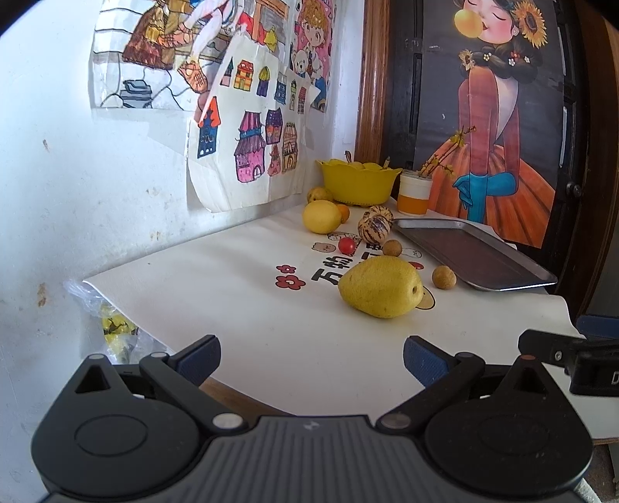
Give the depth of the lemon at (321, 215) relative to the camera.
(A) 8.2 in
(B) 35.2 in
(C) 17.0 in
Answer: C
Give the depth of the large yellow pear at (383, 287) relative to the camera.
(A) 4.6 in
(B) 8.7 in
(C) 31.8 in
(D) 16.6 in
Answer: B
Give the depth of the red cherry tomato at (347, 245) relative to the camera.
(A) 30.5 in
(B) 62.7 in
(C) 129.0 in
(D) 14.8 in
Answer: D
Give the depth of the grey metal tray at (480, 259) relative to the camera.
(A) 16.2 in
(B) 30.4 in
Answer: A
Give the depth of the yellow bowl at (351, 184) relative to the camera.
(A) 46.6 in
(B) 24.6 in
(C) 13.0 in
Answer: B
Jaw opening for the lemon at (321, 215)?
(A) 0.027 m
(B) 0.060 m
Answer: B
